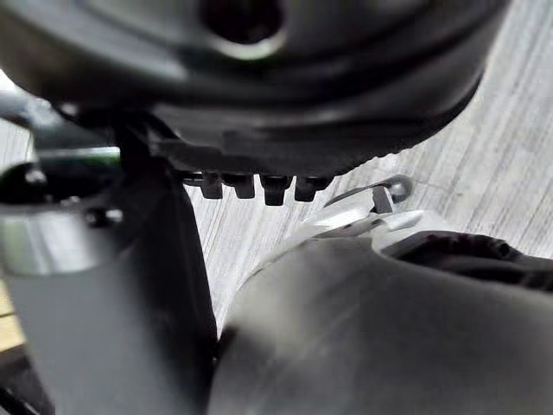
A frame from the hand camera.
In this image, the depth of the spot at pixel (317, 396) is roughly 6.2 centimetres.
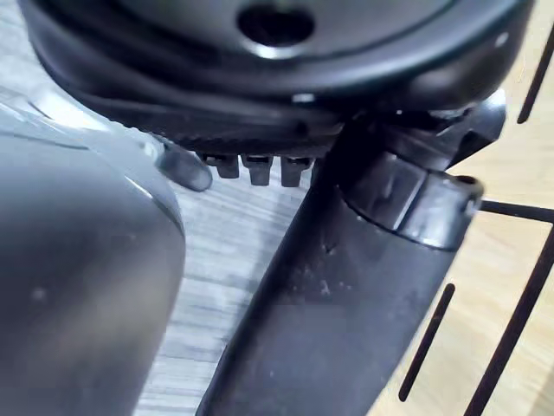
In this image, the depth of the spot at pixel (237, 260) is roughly 67.2 centimetres.
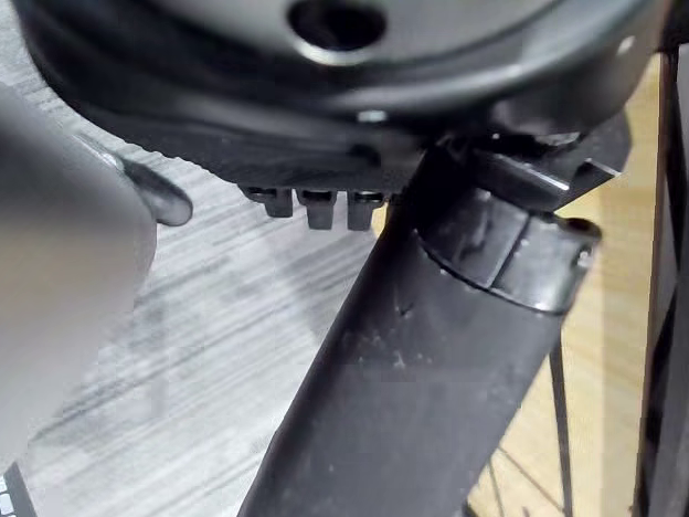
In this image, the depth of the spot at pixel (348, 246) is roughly 70.1 centimetres.
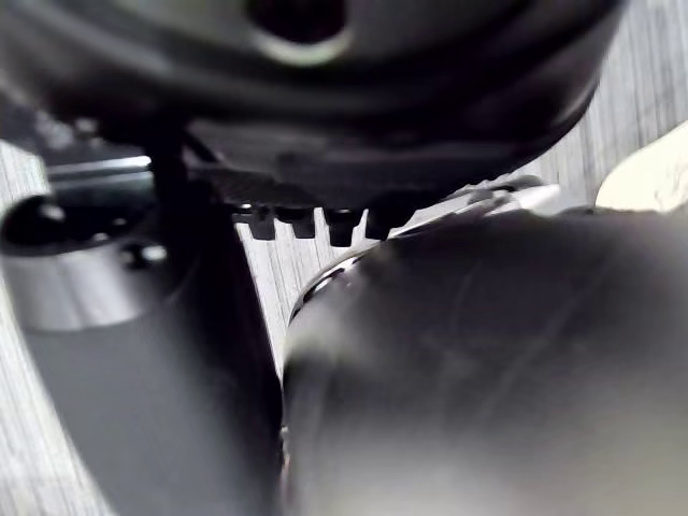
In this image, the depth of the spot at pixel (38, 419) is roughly 61.9 centimetres.
